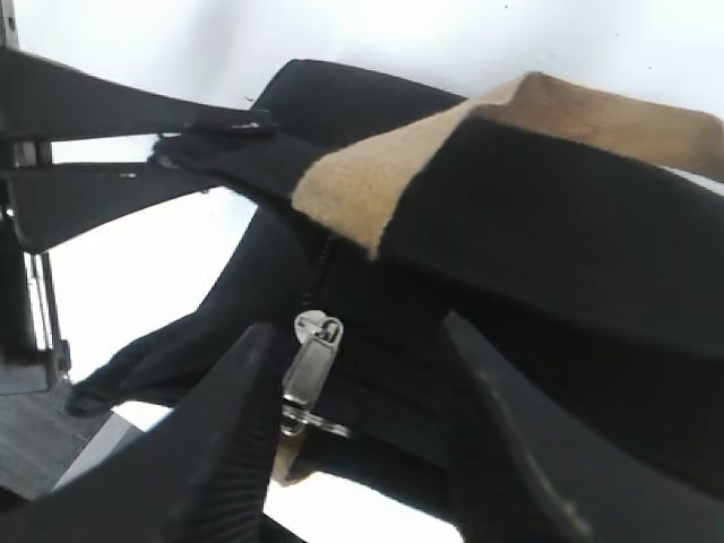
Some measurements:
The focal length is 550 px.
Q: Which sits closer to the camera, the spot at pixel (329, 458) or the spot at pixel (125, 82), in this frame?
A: the spot at pixel (329, 458)
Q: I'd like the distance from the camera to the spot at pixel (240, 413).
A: 8.5 cm
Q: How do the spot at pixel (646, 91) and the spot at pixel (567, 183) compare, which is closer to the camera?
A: the spot at pixel (567, 183)
